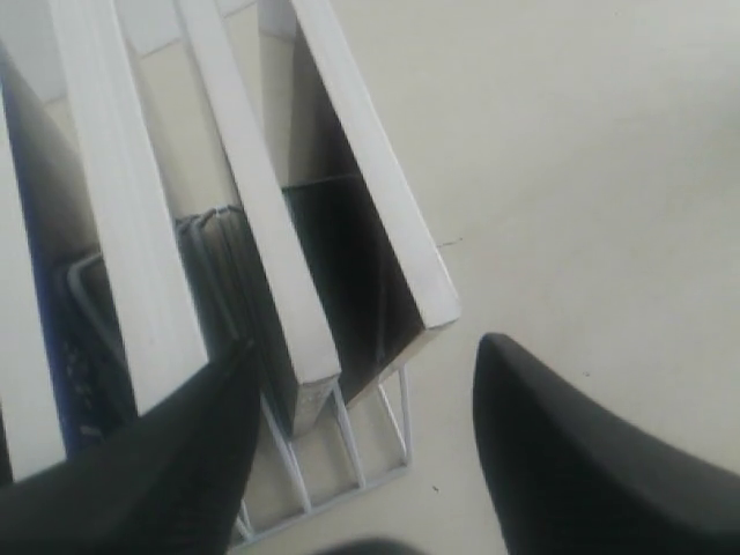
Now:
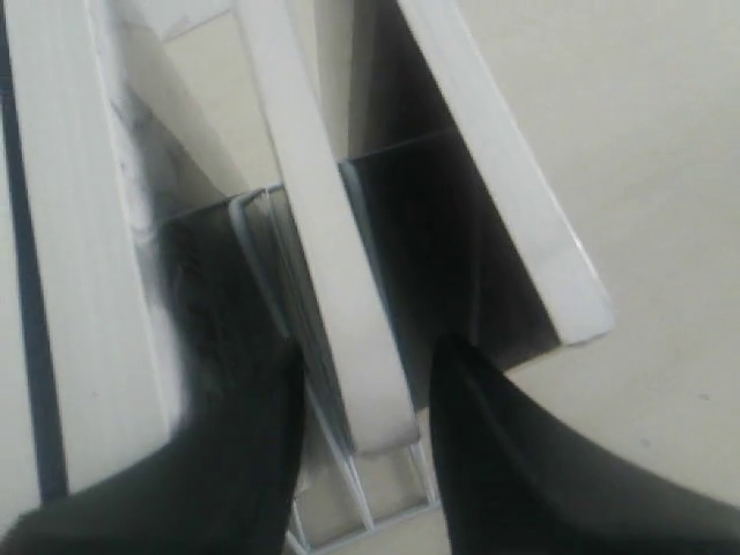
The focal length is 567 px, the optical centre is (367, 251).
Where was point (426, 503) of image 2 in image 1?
[357, 487]
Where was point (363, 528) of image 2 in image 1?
[302, 512]
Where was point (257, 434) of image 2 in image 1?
on the gripper
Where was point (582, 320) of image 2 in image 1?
[438, 312]
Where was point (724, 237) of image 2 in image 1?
[603, 248]
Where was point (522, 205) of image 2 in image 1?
[400, 233]
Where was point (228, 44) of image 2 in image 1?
[172, 79]
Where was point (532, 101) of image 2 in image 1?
[445, 133]
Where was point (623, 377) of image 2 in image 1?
hidden
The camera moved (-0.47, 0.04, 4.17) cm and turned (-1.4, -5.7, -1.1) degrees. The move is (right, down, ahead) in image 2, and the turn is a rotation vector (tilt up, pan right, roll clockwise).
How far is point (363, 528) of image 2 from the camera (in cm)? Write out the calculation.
In image 1: (302, 512)
Lens distortion: small
Corrected for the turn = (302, 512) rotated by (1.4, 5.7, 1.1) degrees = (354, 493)
Parallax in y = 493 - 528 = -35 px
Pixels from centre = 493 - 251 = 242 px
Depth = (focal length · move down - pixels from centre · move ahead) / parallax = (567 · 0.04 - 242 · 4.17) / (-35) = (22.68 - 1009.14) / (-35) = -986.46 / (-35) = 28.2 cm
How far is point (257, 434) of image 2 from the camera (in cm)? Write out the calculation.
In image 1: it moves with the camera, so can't triangulate
Depth by eye ≈ 7.9 cm
